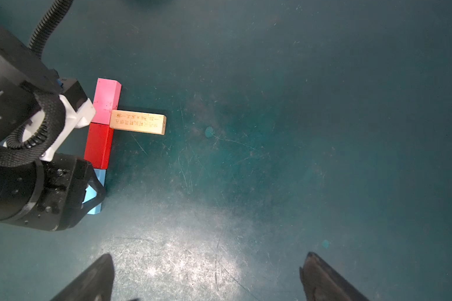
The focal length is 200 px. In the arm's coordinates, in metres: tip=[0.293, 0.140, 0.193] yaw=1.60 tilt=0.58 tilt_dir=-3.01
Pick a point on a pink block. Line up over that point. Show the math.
Pink block: at (109, 87)
Where the gripper would land: (211, 210)
Gap right in the image ≈ -0.149 m
Gap up in the image ≈ 0.161 m
Image right, in the arm's axes = (cos(yaw), sin(yaw)) = (cos(1.60), sin(1.60)) = (-0.029, 1.000)
Image up, in the arm's axes = (-sin(yaw), cos(yaw)) = (-1.000, -0.029)
Move = gap right × image right + gap up × image up = -0.149 × (-0.029, 1.000) + 0.161 × (-1.000, -0.029) = (-0.157, -0.154) m
New position = tip + move = (0.293, 0.140) + (-0.157, -0.154) = (0.136, -0.014) m
Length of the move = √((-0.157)² + (-0.154)²) = 0.220 m
Already lined up (within 0.02 m)? 0.220 ≥ 0.02, so no
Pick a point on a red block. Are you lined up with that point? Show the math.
Red block: at (101, 134)
Where the gripper would land: (211, 210)
Gap right in the image ≈ -0.158 m
Gap up in the image ≈ 0.099 m
Image right, in the arm's axes = (cos(yaw), sin(yaw)) = (cos(1.60), sin(1.60)) = (-0.029, 1.000)
Image up, in the arm's axes = (-sin(yaw), cos(yaw)) = (-1.000, -0.029)
Move = gap right × image right + gap up × image up = -0.158 × (-0.029, 1.000) + 0.099 × (-1.000, -0.029) = (-0.094, -0.161) m
New position = tip + move = (0.293, 0.140) + (-0.094, -0.161) = (0.199, -0.021) m
Length of the move = √((-0.094)² + (-0.161)²) = 0.186 m
Lined up (within 0.02 m)? 0.186 ≥ 0.02, so no
